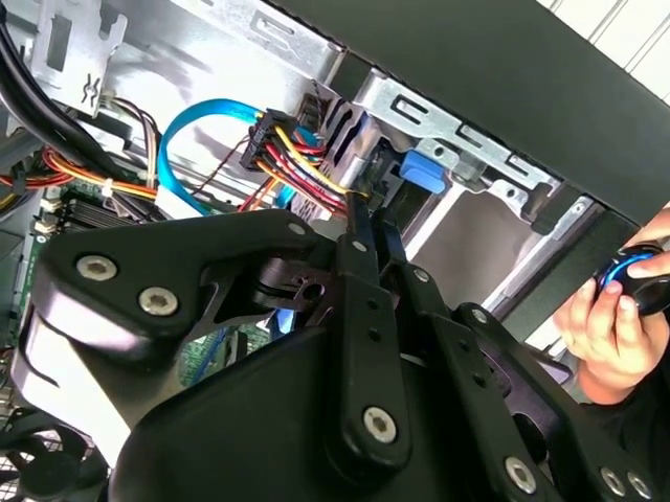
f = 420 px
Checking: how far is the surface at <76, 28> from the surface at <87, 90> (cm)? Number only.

2.9

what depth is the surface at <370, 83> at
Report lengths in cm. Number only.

12.4

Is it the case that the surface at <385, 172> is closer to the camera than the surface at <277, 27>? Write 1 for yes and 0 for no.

0

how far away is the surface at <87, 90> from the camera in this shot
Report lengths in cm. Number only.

21.8

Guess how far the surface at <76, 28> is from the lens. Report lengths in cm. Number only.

20.2

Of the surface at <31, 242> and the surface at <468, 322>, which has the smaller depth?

surface at <468, 322>

